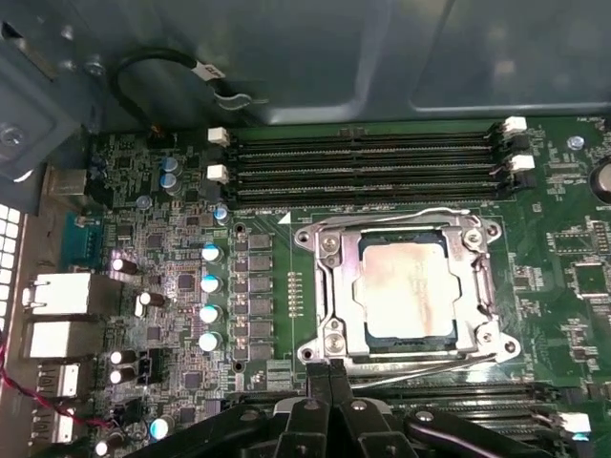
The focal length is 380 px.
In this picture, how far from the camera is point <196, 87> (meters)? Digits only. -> 0.174
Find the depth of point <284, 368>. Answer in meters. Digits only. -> 0.174
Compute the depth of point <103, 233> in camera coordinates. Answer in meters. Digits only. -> 0.191
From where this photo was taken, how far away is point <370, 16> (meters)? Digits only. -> 0.139
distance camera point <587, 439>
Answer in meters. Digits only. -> 0.151
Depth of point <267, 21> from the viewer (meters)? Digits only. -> 0.141
